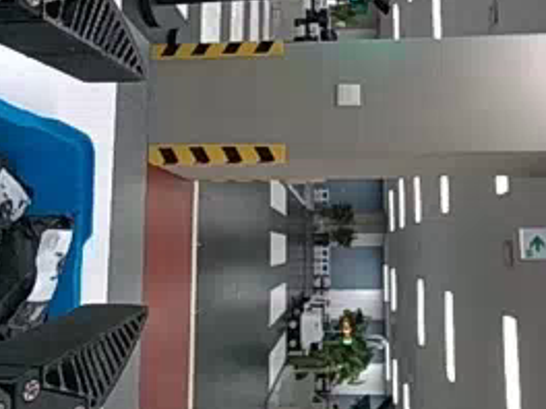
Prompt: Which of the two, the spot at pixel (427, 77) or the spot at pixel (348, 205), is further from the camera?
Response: spot at pixel (348, 205)

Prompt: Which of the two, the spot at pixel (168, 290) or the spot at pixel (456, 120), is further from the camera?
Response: spot at pixel (168, 290)

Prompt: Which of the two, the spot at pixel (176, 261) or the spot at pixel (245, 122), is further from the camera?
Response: spot at pixel (176, 261)

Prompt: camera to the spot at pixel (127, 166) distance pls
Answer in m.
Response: 2.41

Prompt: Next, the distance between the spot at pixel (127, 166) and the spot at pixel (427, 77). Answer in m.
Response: 1.71

